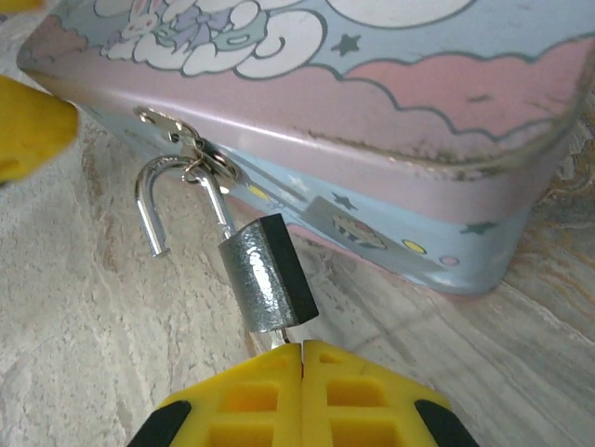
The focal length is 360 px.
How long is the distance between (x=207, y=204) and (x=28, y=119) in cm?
7.3

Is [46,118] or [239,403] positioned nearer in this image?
[239,403]

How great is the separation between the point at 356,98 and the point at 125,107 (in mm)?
71

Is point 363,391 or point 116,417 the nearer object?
point 363,391

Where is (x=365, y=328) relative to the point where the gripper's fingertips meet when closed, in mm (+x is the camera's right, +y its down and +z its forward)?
(21, -2, 24)

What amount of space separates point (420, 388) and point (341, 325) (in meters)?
0.05

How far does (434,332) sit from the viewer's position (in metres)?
0.11

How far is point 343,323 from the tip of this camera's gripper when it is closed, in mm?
31

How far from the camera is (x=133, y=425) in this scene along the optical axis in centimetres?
13.2

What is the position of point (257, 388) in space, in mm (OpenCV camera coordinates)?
(-8, 33, 72)

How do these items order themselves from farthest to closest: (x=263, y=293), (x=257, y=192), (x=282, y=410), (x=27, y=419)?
(x=27, y=419) → (x=257, y=192) → (x=263, y=293) → (x=282, y=410)

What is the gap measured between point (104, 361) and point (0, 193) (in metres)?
0.17

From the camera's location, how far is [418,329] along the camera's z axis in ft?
0.36

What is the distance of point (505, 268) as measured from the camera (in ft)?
0.33

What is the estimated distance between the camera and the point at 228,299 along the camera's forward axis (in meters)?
0.14

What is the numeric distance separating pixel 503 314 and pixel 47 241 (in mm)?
222

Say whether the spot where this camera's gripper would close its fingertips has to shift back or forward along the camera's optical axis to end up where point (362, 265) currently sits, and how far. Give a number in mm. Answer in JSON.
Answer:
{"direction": "forward", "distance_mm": 34}

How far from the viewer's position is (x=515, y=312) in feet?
0.34

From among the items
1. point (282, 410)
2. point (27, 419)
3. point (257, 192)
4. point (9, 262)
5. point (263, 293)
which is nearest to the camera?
point (282, 410)

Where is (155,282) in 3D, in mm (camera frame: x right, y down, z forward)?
(-63, 26, 158)

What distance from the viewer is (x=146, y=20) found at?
0.347ft

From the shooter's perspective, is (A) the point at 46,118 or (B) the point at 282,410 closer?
(B) the point at 282,410

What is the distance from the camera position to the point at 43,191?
225mm

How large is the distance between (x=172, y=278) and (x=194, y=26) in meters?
0.10

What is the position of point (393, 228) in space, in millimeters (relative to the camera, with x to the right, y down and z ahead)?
(21, 1, 80)

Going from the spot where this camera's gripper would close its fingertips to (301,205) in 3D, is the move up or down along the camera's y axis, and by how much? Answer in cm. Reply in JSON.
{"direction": "up", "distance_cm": 4.1}

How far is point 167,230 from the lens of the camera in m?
0.17
